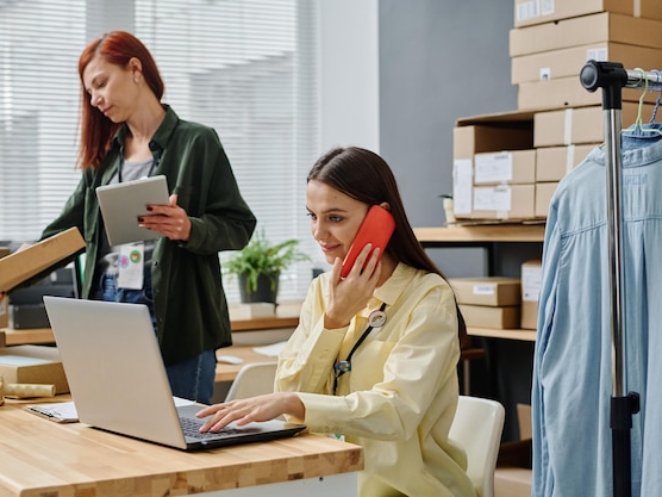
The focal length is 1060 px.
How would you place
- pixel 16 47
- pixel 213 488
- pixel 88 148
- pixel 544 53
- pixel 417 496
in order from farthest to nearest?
pixel 16 47, pixel 544 53, pixel 88 148, pixel 417 496, pixel 213 488

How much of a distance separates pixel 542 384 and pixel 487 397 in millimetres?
1869

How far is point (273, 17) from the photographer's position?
484cm

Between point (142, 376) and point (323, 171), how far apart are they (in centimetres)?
64

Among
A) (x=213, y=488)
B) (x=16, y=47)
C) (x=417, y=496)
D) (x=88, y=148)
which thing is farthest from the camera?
(x=16, y=47)

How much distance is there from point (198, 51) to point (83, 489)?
3.43 m

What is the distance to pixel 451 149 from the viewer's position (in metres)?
4.19

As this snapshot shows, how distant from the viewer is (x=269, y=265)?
4365mm

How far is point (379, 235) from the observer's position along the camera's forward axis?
2.02 m

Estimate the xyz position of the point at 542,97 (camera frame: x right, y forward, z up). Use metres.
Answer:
(0.67, 3.35, 0.48)

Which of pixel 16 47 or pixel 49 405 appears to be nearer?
pixel 49 405

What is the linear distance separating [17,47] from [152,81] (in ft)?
5.52

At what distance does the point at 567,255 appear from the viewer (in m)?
2.08

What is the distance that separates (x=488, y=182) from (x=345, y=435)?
1.72 m

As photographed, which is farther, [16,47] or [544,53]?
[16,47]

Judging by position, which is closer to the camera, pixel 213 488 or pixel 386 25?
pixel 213 488

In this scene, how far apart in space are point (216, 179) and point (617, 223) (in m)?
1.21

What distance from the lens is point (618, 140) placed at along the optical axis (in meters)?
1.84

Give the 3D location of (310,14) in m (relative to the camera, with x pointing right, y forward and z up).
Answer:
(-0.10, 4.93, 1.09)

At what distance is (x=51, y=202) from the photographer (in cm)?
430

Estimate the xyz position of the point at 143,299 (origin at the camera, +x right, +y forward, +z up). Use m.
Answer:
(-0.47, 2.64, -0.13)

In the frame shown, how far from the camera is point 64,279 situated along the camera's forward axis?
3956 millimetres

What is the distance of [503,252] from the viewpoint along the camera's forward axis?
396cm
